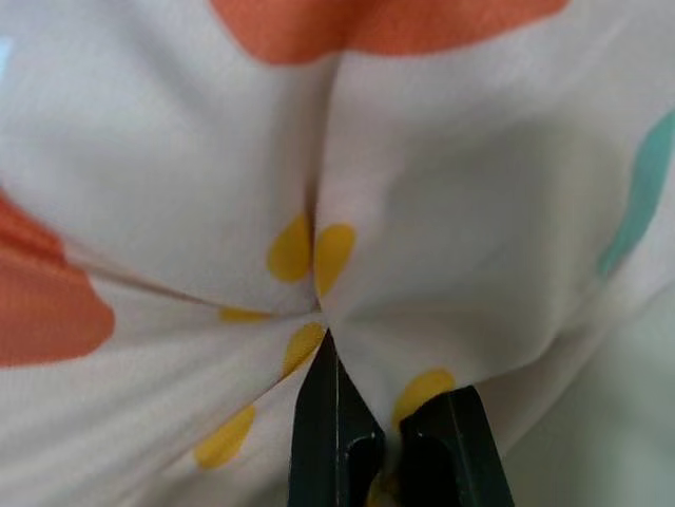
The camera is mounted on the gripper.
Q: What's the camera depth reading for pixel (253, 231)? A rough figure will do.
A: 0.07 meters
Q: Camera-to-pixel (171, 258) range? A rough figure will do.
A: 0.07 meters
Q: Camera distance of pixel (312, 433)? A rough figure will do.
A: 0.06 meters
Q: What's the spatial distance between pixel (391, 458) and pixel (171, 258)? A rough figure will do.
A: 0.05 meters
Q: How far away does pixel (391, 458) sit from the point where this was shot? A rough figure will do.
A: 0.07 meters
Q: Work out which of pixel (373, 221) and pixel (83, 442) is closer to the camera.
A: Pixel (373, 221)
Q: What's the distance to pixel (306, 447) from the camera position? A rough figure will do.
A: 0.06 meters
